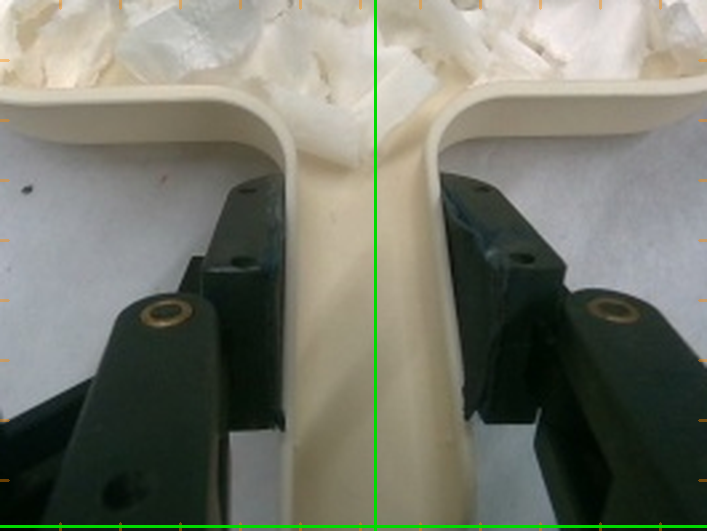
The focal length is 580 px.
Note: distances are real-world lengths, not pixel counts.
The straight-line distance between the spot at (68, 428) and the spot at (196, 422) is 2 cm.
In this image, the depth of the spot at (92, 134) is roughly 10 cm.
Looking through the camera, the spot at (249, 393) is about 8 cm away.
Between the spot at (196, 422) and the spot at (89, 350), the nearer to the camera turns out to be the spot at (196, 422).
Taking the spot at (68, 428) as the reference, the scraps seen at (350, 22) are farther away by 4 cm.
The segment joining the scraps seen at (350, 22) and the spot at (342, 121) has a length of 2 cm.
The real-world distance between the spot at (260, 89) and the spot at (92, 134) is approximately 3 cm.
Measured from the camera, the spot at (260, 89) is 10 cm away.
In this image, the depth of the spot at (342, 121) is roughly 10 cm.
